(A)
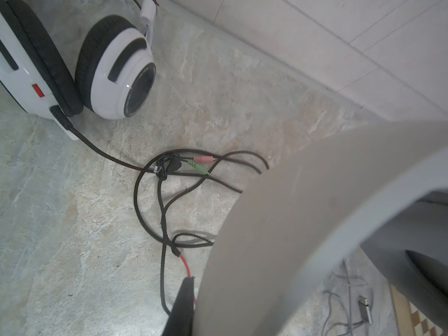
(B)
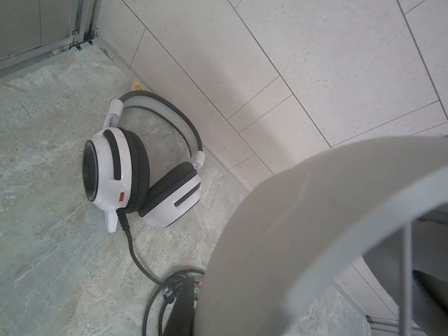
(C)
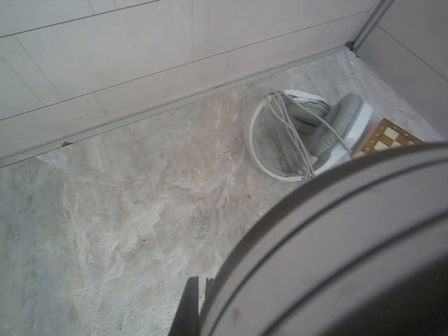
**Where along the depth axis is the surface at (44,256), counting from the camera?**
29.6cm

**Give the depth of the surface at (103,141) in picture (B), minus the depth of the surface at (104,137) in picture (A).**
-4.7cm

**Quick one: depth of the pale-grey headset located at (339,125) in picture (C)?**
35.8cm

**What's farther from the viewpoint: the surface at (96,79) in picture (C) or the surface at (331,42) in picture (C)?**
the surface at (331,42) in picture (C)

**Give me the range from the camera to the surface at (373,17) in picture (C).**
63.6cm

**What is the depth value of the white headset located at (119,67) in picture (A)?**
17.5cm

